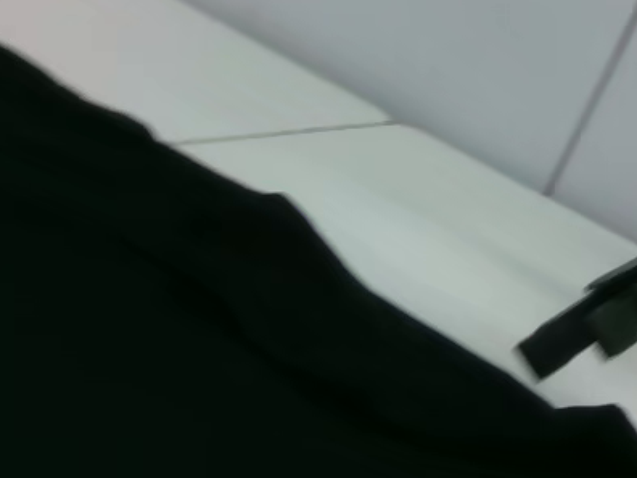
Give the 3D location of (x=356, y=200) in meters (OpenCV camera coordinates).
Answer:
(0.028, -0.028, 0.713)

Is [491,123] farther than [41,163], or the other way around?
[491,123]

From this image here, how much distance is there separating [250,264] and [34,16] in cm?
40.5

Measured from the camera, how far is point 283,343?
0.474 meters

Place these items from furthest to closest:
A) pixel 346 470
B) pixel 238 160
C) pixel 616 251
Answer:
1. pixel 616 251
2. pixel 238 160
3. pixel 346 470

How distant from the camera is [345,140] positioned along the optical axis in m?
0.844

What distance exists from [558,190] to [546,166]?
2.6 centimetres

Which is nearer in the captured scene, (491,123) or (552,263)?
(552,263)

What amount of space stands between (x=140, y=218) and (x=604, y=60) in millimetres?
533

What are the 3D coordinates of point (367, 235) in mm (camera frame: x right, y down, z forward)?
(33, -2, 658)

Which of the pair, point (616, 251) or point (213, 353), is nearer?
point (213, 353)

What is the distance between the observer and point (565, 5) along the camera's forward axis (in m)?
0.904

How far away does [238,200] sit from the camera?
0.573m

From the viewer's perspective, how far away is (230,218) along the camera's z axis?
555mm

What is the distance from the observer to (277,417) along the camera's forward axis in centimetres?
42.4

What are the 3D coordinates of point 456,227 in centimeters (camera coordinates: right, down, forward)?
(10.5, -0.9, 74.9)

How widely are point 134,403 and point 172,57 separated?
530 millimetres

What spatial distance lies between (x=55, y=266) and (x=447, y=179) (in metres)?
0.471

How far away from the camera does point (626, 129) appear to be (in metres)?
0.902

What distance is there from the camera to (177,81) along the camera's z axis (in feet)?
2.654

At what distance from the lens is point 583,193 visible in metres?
0.932

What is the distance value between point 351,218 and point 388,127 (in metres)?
0.285

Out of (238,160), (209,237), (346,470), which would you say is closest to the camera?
(346,470)
